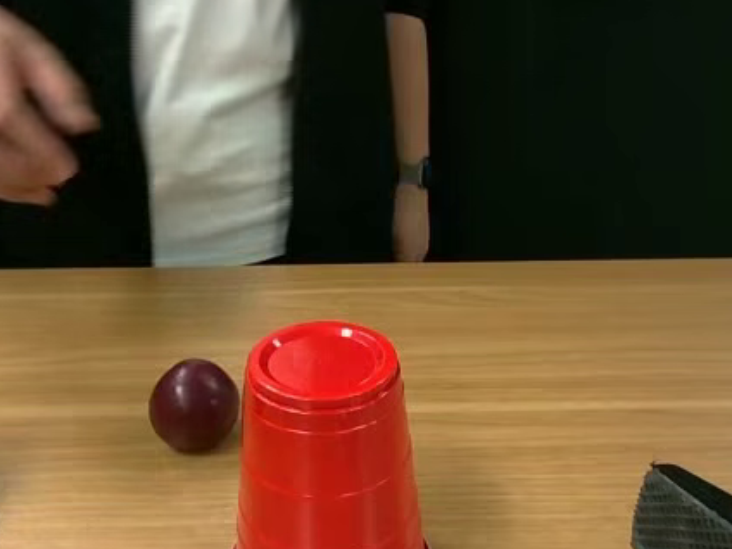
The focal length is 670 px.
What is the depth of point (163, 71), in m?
0.621
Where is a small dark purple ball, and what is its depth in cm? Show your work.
Pixel: (194, 408)
Edge pixels: (163, 375), (229, 441)
Size in the image = √((229 - 163)² + (441 - 375)²) = 93 px
Actual size ≈ 5.5 cm
Distance from the camera = focal length · actual size / size in the image = 670 · 5.5 / 93 = 39.6 cm
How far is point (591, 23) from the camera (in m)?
0.696
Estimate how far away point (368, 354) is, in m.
0.272
